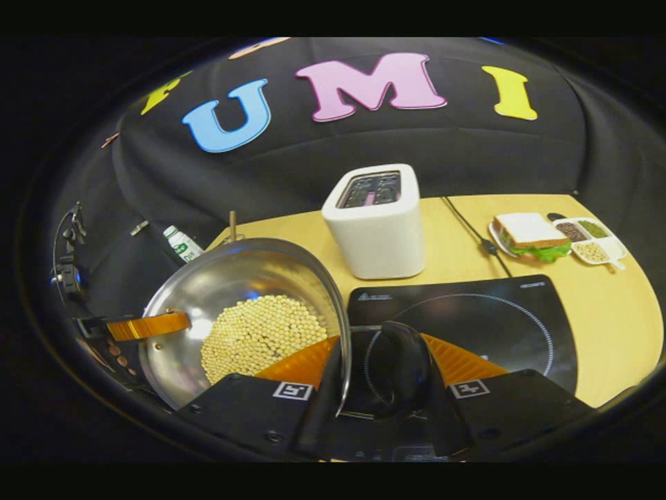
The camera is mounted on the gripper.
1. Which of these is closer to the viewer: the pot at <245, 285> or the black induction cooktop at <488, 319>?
the black induction cooktop
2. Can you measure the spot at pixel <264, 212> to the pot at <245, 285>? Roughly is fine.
about 56 cm
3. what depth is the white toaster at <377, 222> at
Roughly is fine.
about 23 cm
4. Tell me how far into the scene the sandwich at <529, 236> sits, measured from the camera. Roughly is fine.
about 21 cm
